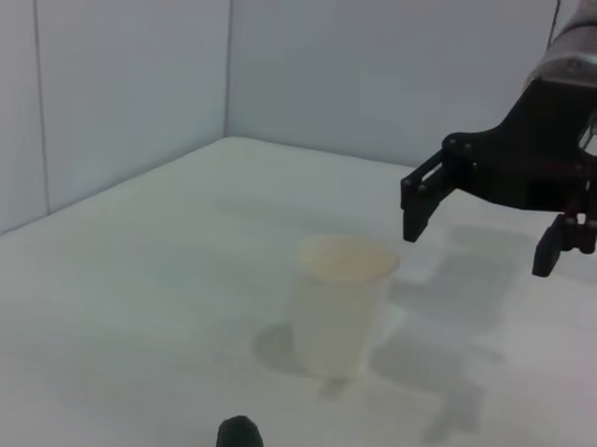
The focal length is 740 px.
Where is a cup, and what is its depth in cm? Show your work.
Pixel: (346, 271)
Opposite edges: (337, 379), (350, 237)
Size in pixels = √((350 - 337)² + (379 - 237)²) = 143 px
Actual size ≈ 9.7 cm
Depth = focal length × actual size / size in pixels = 740 × 9.7 / 143 = 50.2 cm
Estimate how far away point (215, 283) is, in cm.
61.4
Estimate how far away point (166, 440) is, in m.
0.429
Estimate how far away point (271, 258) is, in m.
0.665
